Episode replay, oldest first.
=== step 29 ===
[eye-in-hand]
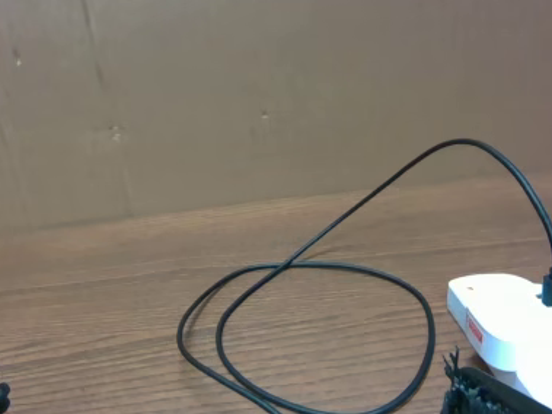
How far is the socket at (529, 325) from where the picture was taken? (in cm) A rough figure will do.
30
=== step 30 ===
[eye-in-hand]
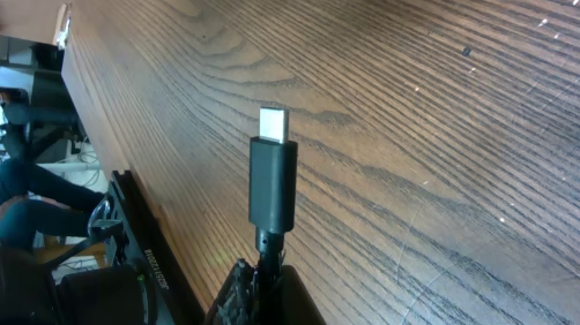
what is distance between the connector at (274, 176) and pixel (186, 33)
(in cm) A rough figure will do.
28
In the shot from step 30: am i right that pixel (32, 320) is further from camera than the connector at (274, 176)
Yes
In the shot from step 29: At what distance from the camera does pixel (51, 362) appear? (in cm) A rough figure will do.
38
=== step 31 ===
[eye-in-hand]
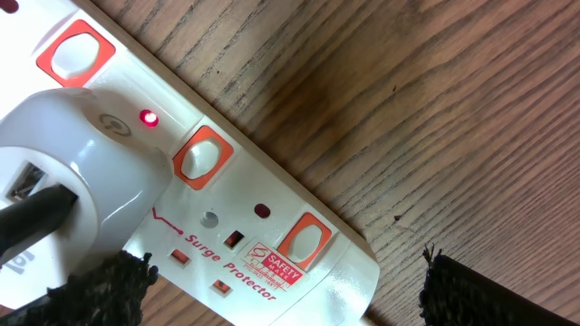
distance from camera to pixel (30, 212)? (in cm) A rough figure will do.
7
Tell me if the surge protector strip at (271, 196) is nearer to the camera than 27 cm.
Yes
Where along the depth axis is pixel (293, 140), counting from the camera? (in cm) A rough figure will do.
13
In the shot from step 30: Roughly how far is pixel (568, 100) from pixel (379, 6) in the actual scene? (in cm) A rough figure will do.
9
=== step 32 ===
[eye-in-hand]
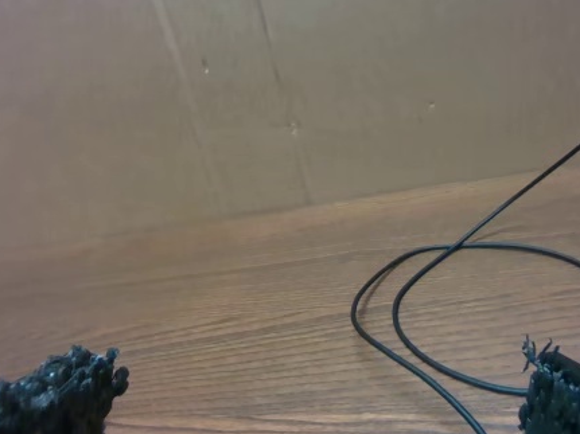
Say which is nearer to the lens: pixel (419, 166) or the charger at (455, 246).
charger at (455, 246)
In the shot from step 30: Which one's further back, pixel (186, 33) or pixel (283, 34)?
pixel (186, 33)
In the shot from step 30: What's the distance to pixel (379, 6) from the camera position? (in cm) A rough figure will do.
18
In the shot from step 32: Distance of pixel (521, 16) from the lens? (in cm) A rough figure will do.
49
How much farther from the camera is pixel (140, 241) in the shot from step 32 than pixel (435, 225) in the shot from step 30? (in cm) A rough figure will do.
55
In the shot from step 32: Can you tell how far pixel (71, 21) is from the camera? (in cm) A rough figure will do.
62
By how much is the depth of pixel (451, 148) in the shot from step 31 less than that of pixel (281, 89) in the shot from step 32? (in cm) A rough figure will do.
46
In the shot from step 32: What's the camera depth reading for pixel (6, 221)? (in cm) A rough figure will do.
82
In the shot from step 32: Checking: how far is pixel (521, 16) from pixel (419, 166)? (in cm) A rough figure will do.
22
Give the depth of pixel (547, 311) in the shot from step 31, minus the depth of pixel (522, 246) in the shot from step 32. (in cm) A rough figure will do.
-36
